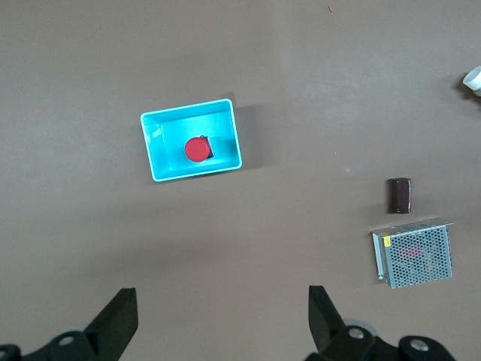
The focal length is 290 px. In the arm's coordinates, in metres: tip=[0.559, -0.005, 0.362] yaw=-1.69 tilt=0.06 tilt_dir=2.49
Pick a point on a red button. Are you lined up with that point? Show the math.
Red button: pixel (198, 148)
Going straight down, the gripper lands at: (243, 188)
Error right in the picture ≈ -0.066 m
Error up in the picture ≈ 0.077 m
Picture right, in the arm's axes = (cos(yaw), sin(yaw)) = (cos(-1.69), sin(-1.69)) = (-0.119, -0.993)
Picture up, in the arm's axes = (-sin(yaw), cos(yaw)) = (0.993, -0.119)
Move = error right × picture right + error up × picture up = -0.066 × (-0.119, -0.993) + 0.077 × (0.993, -0.119) = (0.084, 0.056) m
Target = tip + move = (0.559, -0.005) + (0.084, 0.056) = (0.643, 0.051) m
Distance to move = √(0.084² + 0.056²) = 0.101 m
Lined up (within 0.02 m)? 0.101 ≥ 0.02, so no
